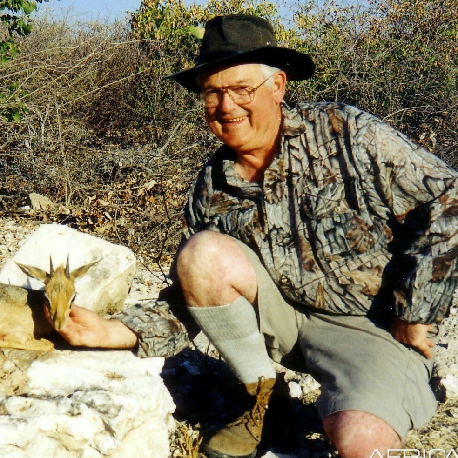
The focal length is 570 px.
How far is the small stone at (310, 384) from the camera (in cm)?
422.3
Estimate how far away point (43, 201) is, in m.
7.730
